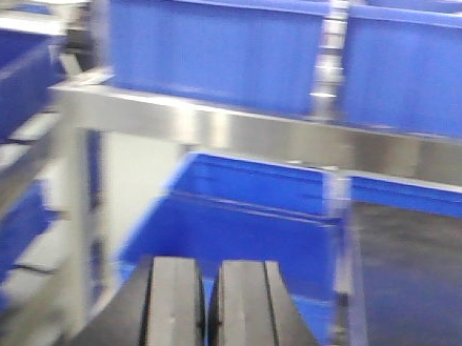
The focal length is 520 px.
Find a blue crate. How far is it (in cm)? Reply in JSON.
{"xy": [239, 51], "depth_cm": 71.9}
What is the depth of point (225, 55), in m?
0.727
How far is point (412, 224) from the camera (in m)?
0.674
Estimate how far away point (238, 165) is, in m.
1.110
